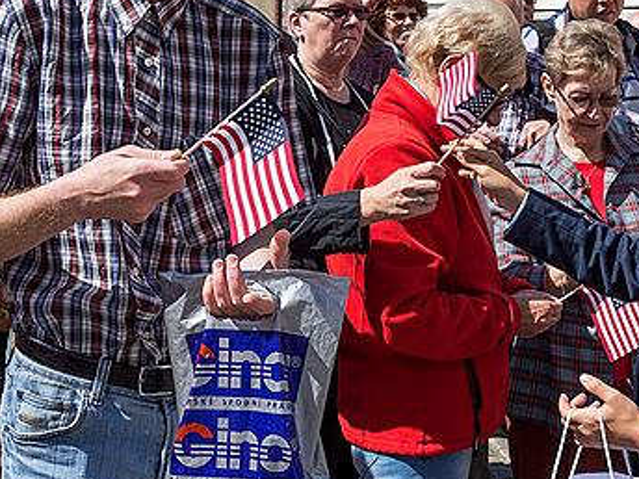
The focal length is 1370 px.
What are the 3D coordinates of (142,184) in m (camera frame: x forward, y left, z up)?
(2.33, 0.30, 0.09)

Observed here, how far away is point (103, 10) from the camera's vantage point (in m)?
2.62

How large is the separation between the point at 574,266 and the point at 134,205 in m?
1.51

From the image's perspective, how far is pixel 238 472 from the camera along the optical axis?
8.36 feet

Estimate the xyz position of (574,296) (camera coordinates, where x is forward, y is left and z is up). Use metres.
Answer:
(4.65, -0.88, -0.20)

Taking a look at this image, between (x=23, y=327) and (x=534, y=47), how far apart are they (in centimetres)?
496

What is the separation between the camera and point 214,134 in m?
2.51

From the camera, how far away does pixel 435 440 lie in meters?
3.46

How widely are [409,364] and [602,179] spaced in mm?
1478

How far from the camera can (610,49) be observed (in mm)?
4627

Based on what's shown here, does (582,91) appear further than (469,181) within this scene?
Yes

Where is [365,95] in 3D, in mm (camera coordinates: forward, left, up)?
(5569, -187, 587)

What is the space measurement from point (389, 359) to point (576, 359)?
136 cm

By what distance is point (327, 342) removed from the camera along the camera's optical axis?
2.62m

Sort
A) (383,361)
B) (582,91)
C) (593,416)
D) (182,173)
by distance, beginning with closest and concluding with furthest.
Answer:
(182,173), (593,416), (383,361), (582,91)

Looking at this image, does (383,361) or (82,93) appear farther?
(383,361)

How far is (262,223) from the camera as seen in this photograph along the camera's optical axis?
2.50 meters

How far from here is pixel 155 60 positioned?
266cm

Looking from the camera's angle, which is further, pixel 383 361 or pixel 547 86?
pixel 547 86

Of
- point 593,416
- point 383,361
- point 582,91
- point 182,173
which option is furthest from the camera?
point 582,91

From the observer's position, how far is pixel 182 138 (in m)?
2.68

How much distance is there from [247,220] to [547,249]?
4.07 feet

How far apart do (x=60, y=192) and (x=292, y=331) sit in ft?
1.67
